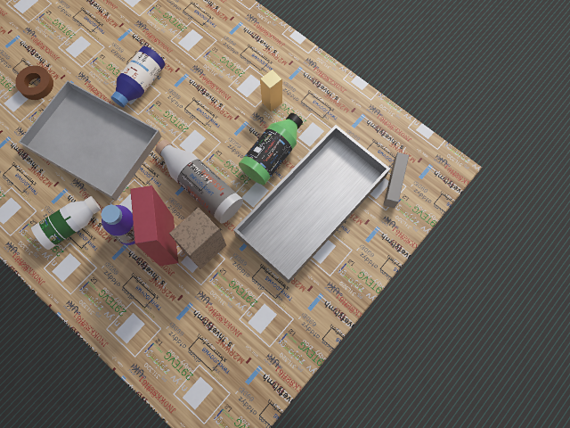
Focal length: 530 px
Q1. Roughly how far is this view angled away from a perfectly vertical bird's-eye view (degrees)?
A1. 17°

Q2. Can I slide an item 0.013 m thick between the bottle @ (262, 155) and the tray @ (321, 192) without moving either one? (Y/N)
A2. Y

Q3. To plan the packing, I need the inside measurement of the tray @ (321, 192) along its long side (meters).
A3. 0.264 m

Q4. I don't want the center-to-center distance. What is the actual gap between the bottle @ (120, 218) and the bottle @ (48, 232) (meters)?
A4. 0.034 m

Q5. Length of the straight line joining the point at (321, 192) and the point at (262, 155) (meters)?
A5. 0.130 m

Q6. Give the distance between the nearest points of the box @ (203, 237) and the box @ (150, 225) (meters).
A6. 0.008 m

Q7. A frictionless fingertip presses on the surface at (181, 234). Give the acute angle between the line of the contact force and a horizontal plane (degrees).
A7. 90°

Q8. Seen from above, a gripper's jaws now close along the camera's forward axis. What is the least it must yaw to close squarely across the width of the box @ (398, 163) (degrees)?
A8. 74°

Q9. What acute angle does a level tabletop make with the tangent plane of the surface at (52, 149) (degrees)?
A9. 0°

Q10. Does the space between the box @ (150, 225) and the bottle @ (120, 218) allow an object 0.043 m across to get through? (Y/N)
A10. N

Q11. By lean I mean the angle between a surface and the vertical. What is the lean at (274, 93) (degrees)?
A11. 0°

